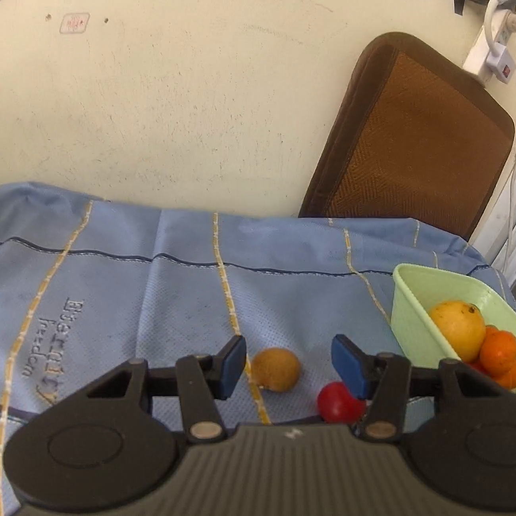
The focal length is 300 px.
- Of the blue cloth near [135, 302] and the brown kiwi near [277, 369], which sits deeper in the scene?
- the blue cloth
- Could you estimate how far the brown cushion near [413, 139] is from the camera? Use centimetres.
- 34.5 centimetres
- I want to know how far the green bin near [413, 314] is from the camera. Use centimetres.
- 22.0 centimetres
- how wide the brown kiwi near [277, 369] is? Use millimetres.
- 30 millimetres
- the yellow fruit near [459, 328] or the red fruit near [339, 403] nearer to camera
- the red fruit
